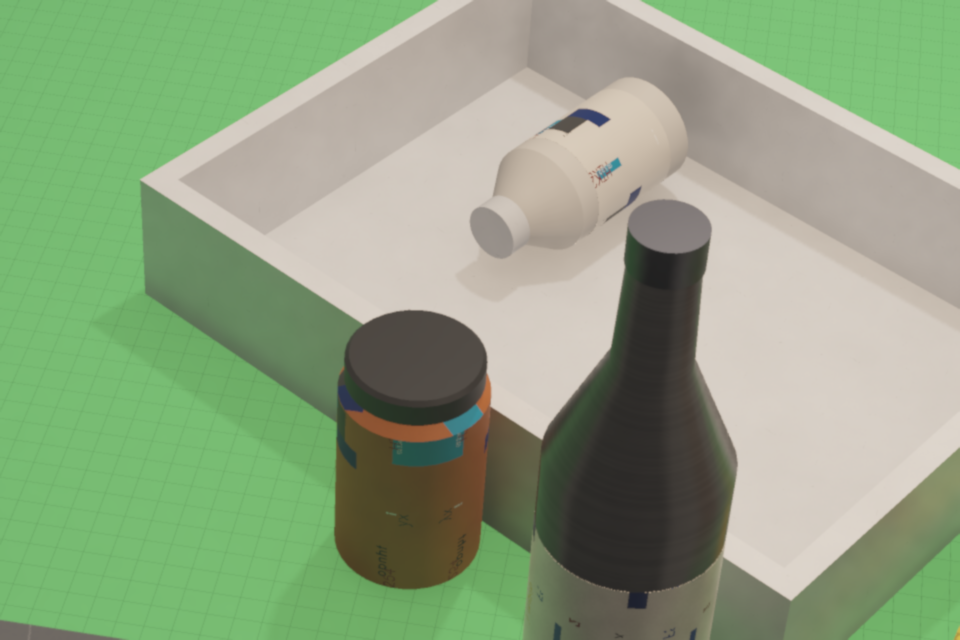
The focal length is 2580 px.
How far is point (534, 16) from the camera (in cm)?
145.9
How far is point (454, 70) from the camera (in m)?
1.426
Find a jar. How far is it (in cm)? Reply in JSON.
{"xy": [411, 449], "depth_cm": 111.5}
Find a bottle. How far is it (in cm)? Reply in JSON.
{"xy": [637, 461], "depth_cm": 95.5}
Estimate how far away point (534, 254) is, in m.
1.361
